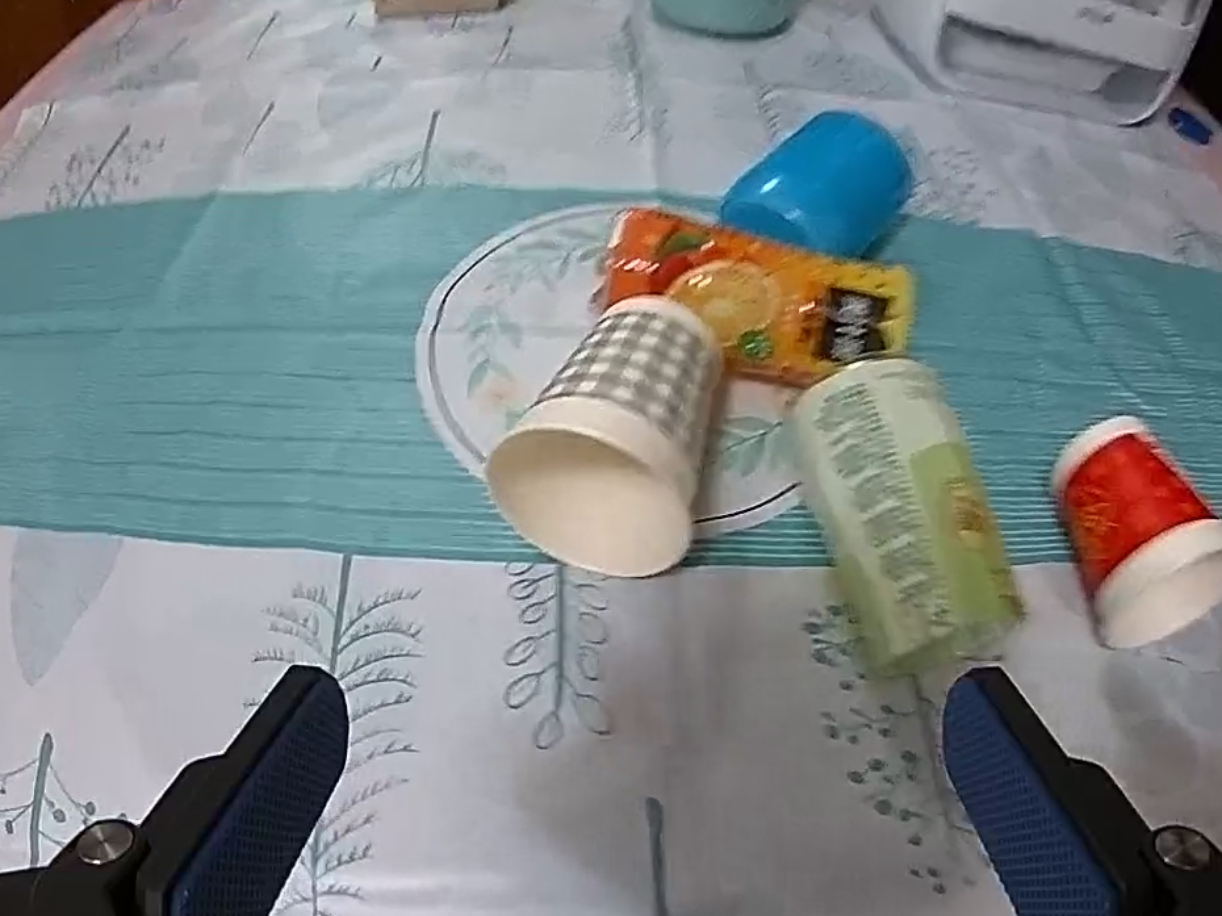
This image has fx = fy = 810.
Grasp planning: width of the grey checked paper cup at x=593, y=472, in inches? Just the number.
2.4
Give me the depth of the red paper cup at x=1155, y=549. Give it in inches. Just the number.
9.9
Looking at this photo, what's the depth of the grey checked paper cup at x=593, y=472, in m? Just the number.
0.261
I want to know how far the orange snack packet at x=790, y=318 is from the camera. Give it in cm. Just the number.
31.2
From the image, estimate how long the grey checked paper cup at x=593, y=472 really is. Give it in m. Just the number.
0.101
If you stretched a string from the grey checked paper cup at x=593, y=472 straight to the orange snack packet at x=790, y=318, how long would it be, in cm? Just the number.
10.9
